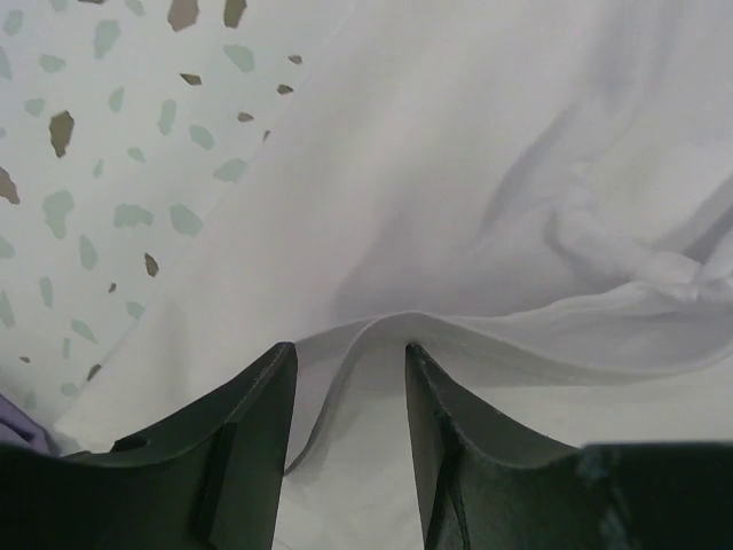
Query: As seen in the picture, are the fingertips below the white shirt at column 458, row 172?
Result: yes
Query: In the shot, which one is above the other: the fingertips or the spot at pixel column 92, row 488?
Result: the fingertips
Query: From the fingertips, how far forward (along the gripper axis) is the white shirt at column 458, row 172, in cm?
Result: 6
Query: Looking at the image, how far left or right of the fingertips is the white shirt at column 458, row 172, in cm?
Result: right 4
